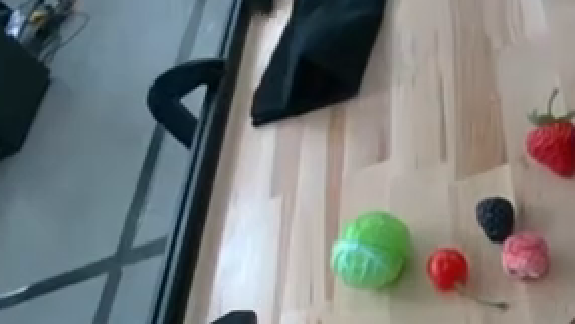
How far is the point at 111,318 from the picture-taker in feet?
7.127

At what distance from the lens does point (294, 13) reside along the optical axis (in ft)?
2.338

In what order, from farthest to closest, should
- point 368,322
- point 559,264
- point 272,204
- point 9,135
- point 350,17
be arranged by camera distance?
point 9,135 → point 350,17 → point 272,204 → point 368,322 → point 559,264

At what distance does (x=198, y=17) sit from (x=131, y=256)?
1.384m

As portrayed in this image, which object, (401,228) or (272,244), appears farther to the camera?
(272,244)

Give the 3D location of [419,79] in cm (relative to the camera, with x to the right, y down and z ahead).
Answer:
(10.8, -6.7, 53.2)

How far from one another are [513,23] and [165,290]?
13.72 inches

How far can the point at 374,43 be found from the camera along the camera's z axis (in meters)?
0.605

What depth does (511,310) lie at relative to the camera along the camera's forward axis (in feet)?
1.152

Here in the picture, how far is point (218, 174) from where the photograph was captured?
0.624 metres

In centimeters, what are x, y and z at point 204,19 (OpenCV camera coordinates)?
(-36.9, -65.3, 321.4)

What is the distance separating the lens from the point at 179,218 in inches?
23.46

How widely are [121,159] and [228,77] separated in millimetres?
2206

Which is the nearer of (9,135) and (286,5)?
(286,5)

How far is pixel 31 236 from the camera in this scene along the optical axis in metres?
2.865

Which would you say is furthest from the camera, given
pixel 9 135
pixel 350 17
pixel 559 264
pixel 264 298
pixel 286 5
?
pixel 9 135

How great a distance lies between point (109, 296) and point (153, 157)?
629mm

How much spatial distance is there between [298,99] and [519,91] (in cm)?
21.5

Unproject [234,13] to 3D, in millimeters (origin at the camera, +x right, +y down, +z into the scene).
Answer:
(-57, -170, 794)

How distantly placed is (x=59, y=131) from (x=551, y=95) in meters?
3.206

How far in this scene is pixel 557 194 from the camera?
1.248 feet

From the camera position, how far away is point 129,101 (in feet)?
10.249

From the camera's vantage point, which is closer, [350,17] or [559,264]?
[559,264]
